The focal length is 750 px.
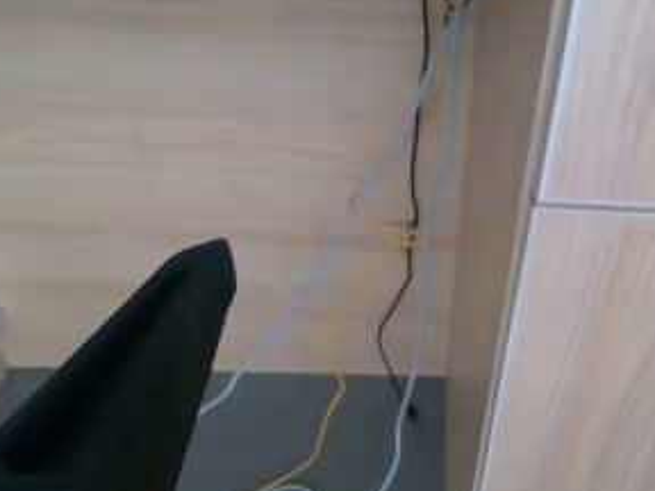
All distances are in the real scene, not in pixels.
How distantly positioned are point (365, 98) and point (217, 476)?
63.6 centimetres

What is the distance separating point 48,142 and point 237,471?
1.784 ft

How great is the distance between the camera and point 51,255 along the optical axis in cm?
121.5

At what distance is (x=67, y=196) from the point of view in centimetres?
113.0

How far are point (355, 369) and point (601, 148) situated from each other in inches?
38.91

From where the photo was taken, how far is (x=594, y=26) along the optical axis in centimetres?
32.0

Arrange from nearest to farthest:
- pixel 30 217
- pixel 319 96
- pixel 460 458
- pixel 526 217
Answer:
1. pixel 526 217
2. pixel 460 458
3. pixel 319 96
4. pixel 30 217

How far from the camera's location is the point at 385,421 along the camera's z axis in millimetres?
1250

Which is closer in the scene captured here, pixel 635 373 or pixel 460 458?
pixel 635 373

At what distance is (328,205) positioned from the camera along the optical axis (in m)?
1.073

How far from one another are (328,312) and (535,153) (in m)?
0.866

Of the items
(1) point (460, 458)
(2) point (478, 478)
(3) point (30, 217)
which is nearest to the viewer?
(2) point (478, 478)

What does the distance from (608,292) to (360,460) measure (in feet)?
2.781

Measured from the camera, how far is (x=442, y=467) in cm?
118.3

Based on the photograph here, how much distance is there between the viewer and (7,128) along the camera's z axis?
1.066m

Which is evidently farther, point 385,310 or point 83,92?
point 385,310

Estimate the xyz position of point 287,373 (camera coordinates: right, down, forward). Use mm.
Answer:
(-60, 222, 1339)

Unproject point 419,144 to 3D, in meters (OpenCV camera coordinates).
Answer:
(0.119, -0.124, 0.977)

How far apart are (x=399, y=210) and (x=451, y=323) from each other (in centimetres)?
19.1

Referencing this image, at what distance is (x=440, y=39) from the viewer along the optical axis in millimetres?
870

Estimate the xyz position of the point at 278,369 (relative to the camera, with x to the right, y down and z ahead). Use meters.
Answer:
(-0.075, 0.214, 1.339)

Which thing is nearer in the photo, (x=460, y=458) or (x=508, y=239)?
(x=508, y=239)

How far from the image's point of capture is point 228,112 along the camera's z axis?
998mm
